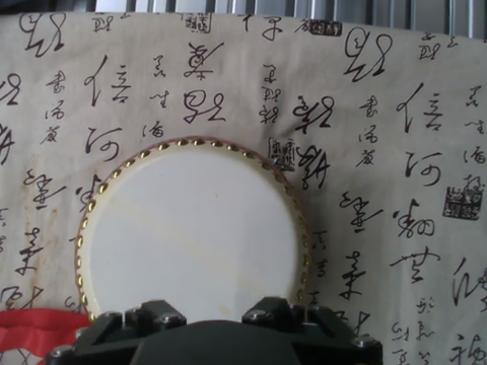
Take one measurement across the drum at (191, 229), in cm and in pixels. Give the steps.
True size ~ 15.3 cm
Edge pixels: (79, 229), (305, 229)
Apparent size = 305 - 79 = 226 px
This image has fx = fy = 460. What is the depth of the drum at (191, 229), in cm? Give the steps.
Distance = focal length * true size / apparent size = 460 * 15.3 / 226 = 31.1 cm
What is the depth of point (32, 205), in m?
0.418
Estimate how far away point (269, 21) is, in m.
0.423
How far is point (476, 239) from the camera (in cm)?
41.4
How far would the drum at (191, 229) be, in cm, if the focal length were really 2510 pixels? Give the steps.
Distance = focal length * true size / apparent size = 2510 * 15.3 / 226 = 169.9 cm
